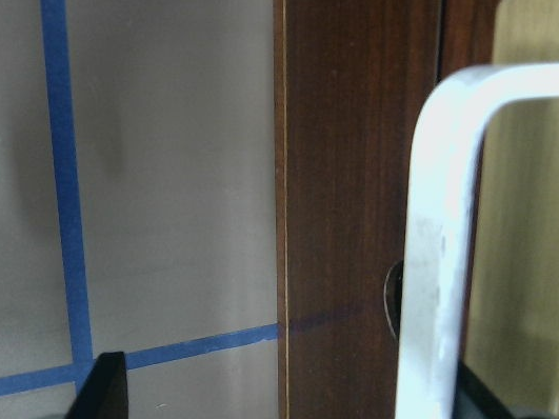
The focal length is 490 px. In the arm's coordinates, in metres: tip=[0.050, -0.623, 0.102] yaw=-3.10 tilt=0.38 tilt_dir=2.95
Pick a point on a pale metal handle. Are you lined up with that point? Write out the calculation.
Pale metal handle: pixel (436, 246)
Going straight down, the gripper lands at: (184, 258)
Offset right in the image: about 0.020 m
Offset up in the image: about 0.051 m
Image right, in the arm's axes = (cos(yaw), sin(yaw)) = (cos(-3.10), sin(-3.10)) = (-0.999, -0.042)
Image up, in the arm's axes = (-sin(yaw), cos(yaw)) = (0.042, -0.999)
Move = offset right * image right + offset up * image up = 0.020 * (-0.999, -0.042) + 0.051 * (0.042, -0.999) = (-0.018, -0.052) m
Goal = tip + move = (0.050, -0.623) + (-0.018, -0.052) = (0.032, -0.675) m
Distance to move = sqrt((-0.018)^2 + (-0.052)^2) = 0.055 m
Lined up (within 0.02 m)? 0.055 >= 0.02, so no
